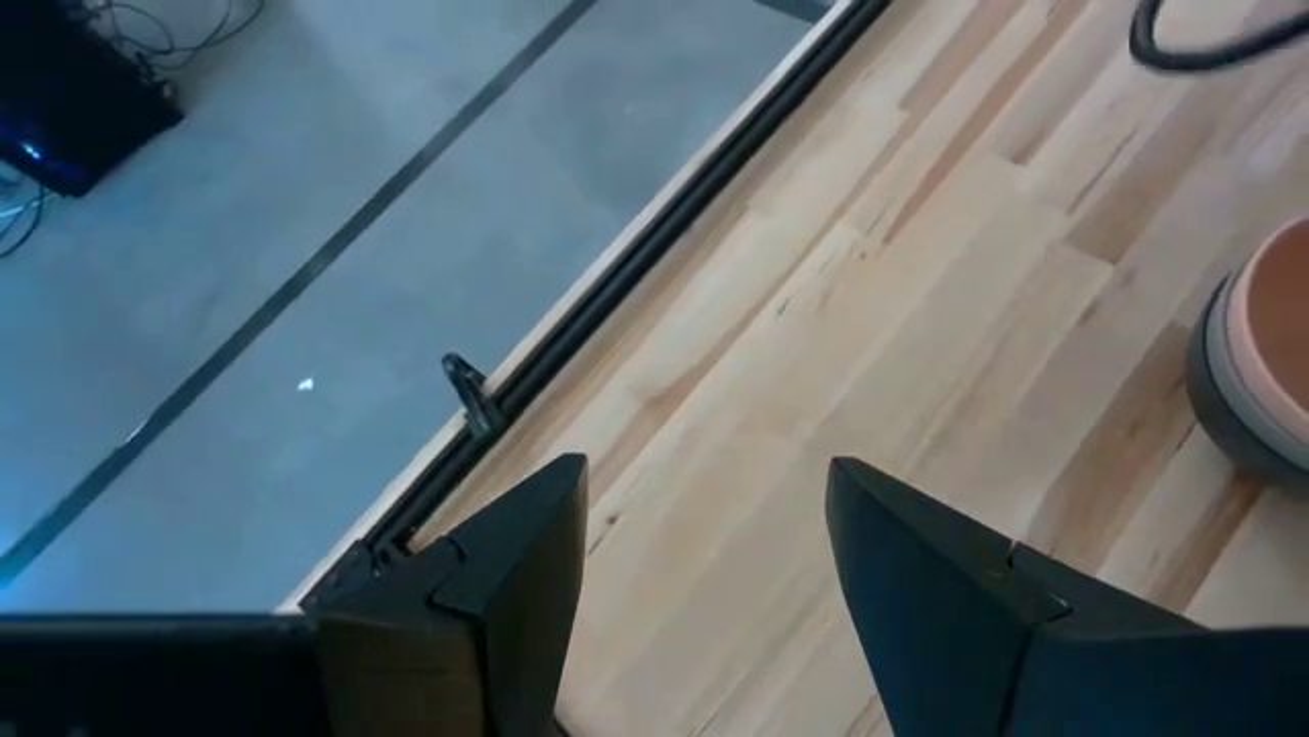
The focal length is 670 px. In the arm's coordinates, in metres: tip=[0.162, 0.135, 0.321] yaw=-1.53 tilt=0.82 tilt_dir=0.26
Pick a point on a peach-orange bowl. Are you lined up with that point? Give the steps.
Peach-orange bowl: pixel (1271, 289)
Going straight down, the gripper lands at: (807, 634)
Gap right in the image: about 0.258 m
Gap up in the image: about 0.156 m
Image right, in the arm's axes = (cos(yaw), sin(yaw)) = (cos(-1.53), sin(-1.53)) = (0.041, -0.999)
Image up, in the arm's axes = (-sin(yaw), cos(yaw)) = (0.999, 0.041)
Move = gap right * image right + gap up * image up = 0.258 * (0.041, -0.999) + 0.156 * (0.999, 0.041) = (0.166, -0.251) m
Target = tip + move = (0.162, 0.135) + (0.166, -0.251) = (0.328, -0.116) m
Distance to move = sqrt(0.166^2 + (-0.251)^2) = 0.301 m
Lined up (within 0.02 m)? 0.301 >= 0.02, so no
